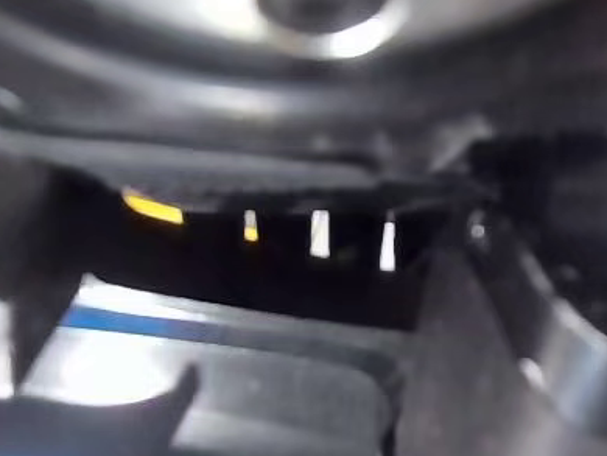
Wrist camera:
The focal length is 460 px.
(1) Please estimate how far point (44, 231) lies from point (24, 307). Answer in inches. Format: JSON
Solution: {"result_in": 0.6}
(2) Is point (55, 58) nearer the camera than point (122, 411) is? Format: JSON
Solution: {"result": true}
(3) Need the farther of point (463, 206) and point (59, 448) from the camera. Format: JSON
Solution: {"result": "point (59, 448)"}
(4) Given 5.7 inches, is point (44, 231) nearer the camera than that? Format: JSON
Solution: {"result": true}
